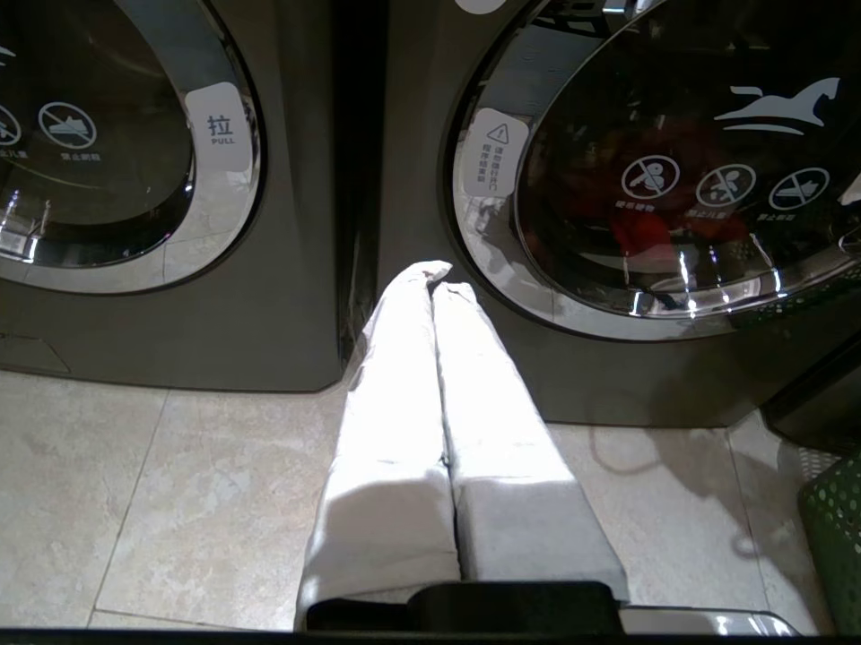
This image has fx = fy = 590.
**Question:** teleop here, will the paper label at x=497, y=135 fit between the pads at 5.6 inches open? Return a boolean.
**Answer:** True

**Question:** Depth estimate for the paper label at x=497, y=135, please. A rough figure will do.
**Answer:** 22 inches.

